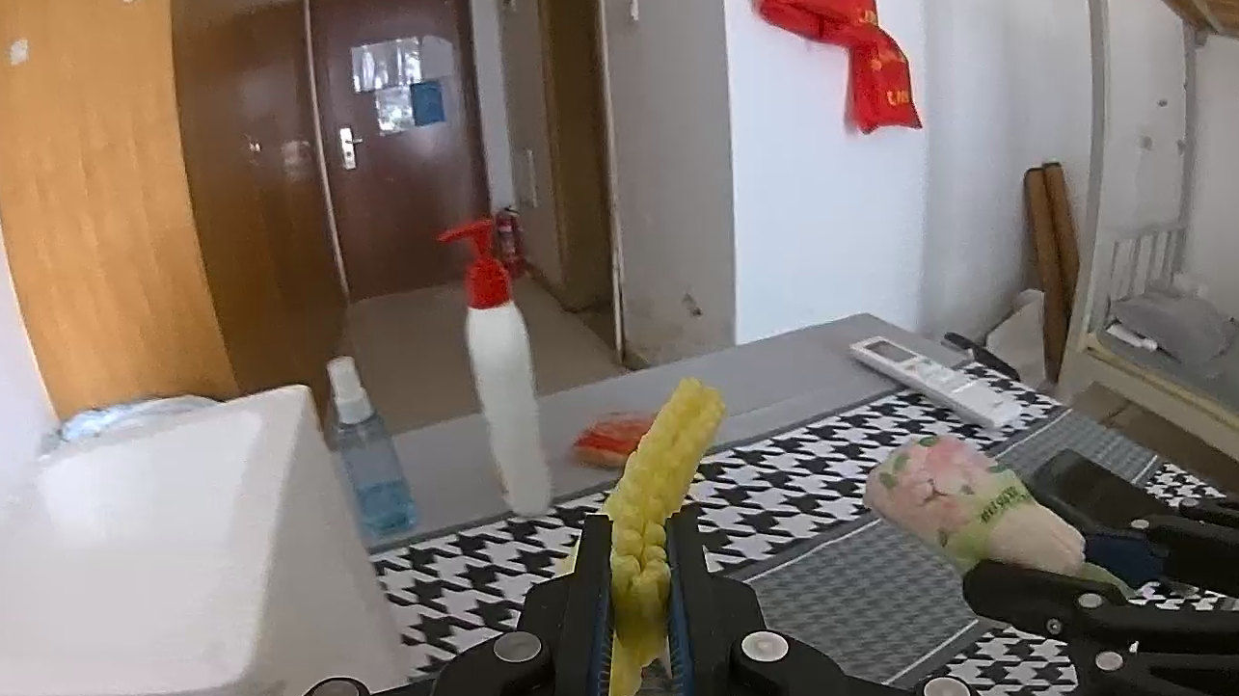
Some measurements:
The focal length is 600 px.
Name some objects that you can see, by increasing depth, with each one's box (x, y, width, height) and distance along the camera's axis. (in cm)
1. white pump bottle: [441, 219, 111, 298], 35.4 cm
2. red plastic packet: [572, 414, 83, 54], 45.0 cm
3. white remote control: [850, 337, 172, 92], 47.1 cm
4. red fire extinguisher: [495, 207, 32, 72], 365.5 cm

